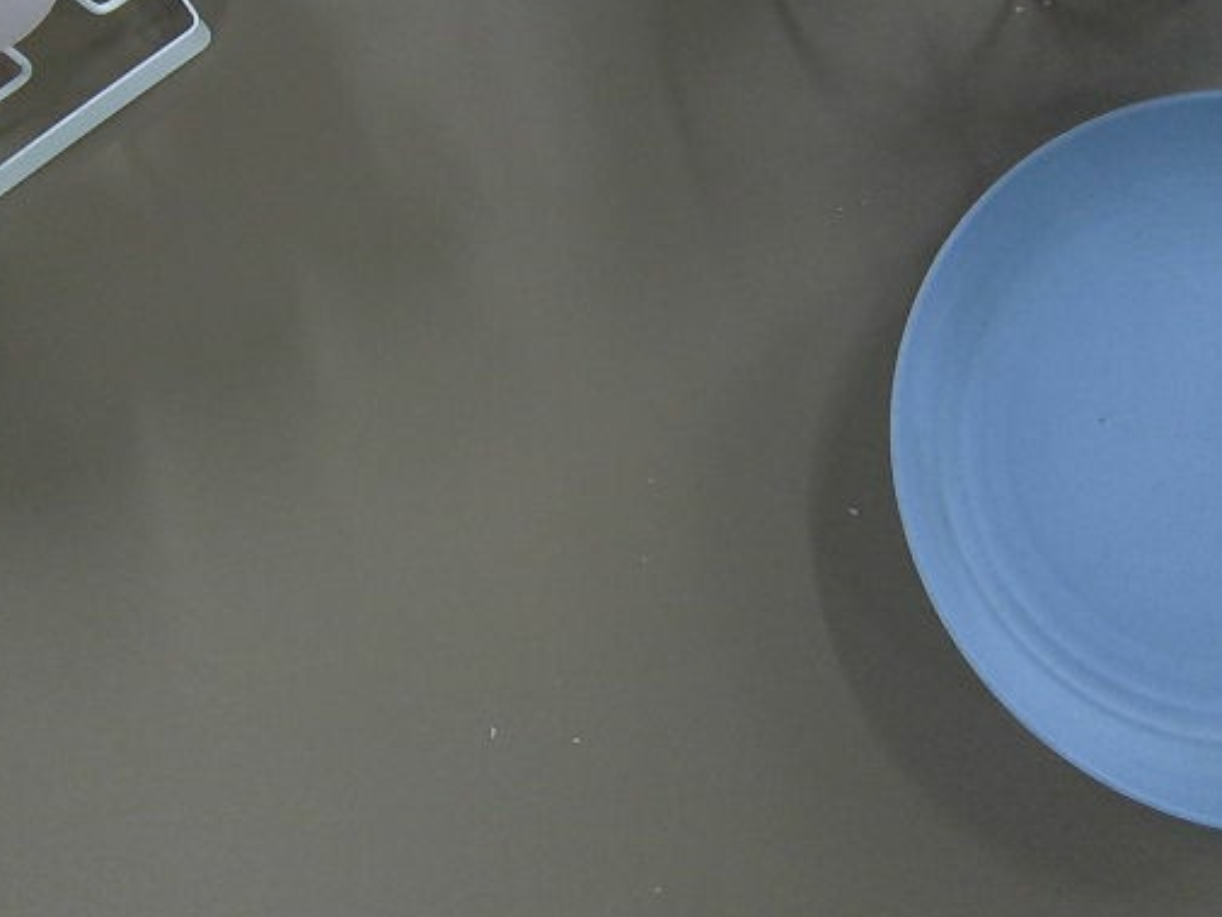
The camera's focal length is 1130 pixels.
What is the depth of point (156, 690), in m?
0.370
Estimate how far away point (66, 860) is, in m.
0.364
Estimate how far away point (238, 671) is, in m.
0.370
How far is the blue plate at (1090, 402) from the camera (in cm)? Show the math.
Actual size ≈ 20.1 cm
Opposite edges: (1088, 124), (1088, 773)
Apparent size = 773 - 124 = 649 px
Distance from the camera = focal length * actual size / apparent size = 1130 * 20.1 / 649 = 35.0 cm
